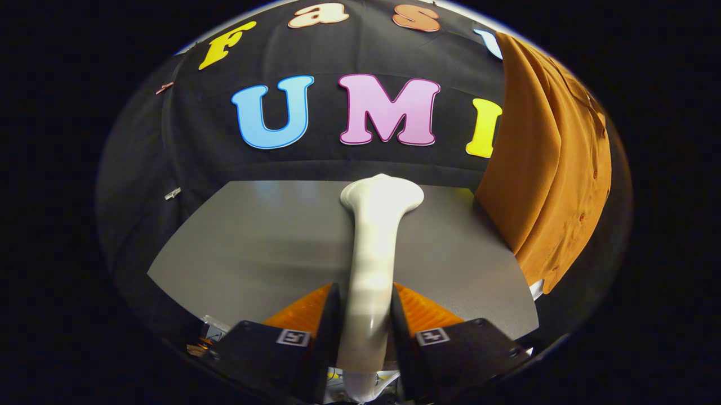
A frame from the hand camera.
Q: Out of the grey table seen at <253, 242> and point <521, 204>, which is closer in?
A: Point <521, 204>
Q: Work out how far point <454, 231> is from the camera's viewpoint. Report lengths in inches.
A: Approximately 9.1 inches
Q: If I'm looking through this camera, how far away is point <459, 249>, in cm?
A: Approximately 20.4 centimetres
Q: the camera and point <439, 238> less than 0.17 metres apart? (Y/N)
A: N
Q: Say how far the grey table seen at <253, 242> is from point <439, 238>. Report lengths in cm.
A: Approximately 24.4 centimetres
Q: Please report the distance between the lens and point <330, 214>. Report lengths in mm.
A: Approximately 263 millimetres
